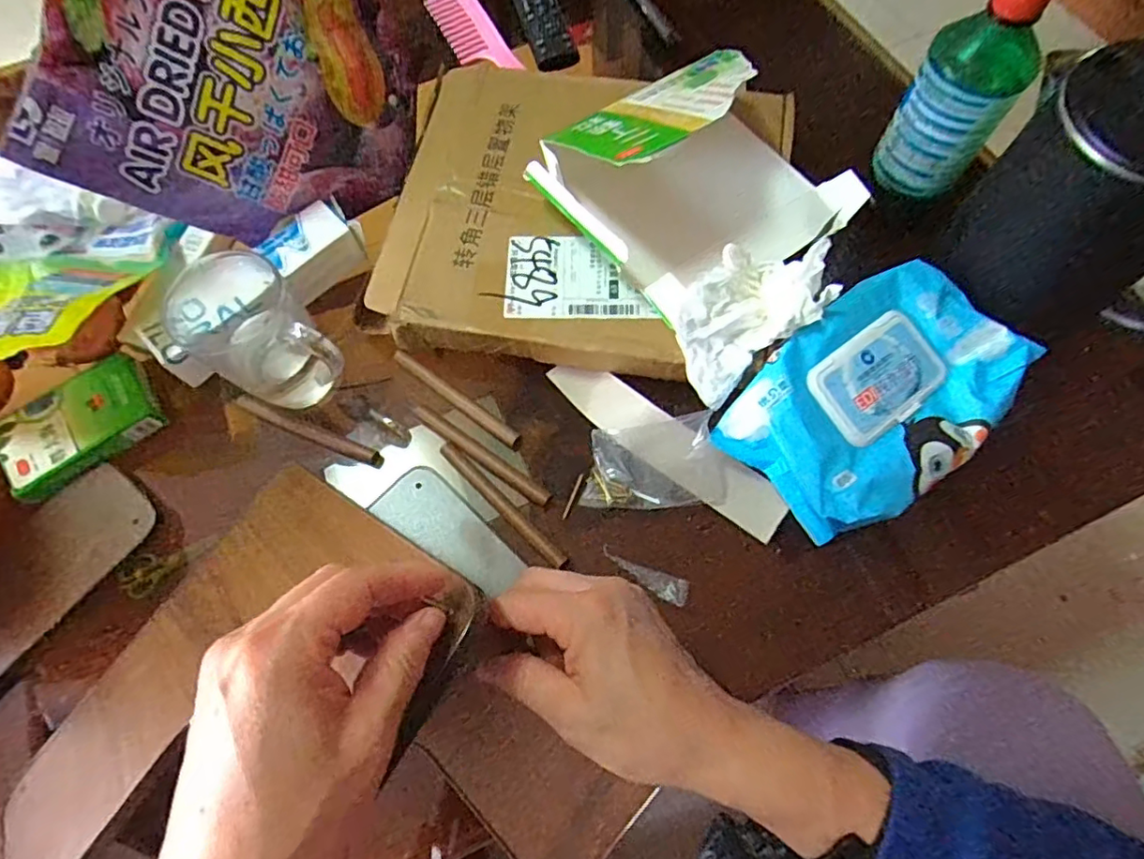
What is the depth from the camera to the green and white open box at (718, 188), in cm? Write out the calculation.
Edges: (524, 171), (868, 197)
True span across the view ≈ 25.8 cm
Apparent span = √((868 − 524)² + (197 − 171)²) = 345 px
Focal length ≈ 590 px
Distance = focal length × true span / apparent span = 590 × 25.8 / 345 = 44.1 cm
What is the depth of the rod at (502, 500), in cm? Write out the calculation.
Edges: (444, 445), (565, 569)
True span across the view ≈ 12.7 cm
Apparent span = √((565 − 444)² + (569 − 445)²) = 173 px
Distance = focal length × true span / apparent span = 590 × 12.7 / 173 = 43.3 cm
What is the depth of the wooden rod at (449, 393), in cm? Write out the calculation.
Edges: (394, 354), (519, 445)
True span across the view ≈ 12.3 cm
Apparent span = √((519 − 394)² + (445 − 354)²) = 155 px
Distance = focal length × true span / apparent span = 590 × 12.3 / 155 = 46.8 cm
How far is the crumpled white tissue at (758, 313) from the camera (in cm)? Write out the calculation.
Edges: (685, 369), (830, 238)
True span across the view ≈ 13.8 cm
Apparent span = √((830 − 685)² + (369 − 238)²) = 195 px
Distance = focal length × true span / apparent span = 590 × 13.8 / 195 = 41.8 cm
